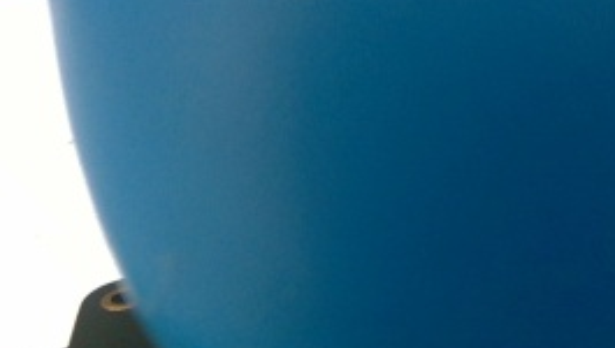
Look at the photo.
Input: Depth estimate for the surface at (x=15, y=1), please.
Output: 33.8 cm.
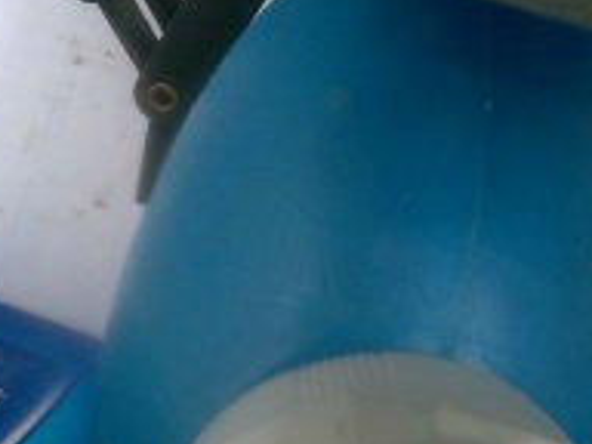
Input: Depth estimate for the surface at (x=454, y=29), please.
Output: 7.1 cm.
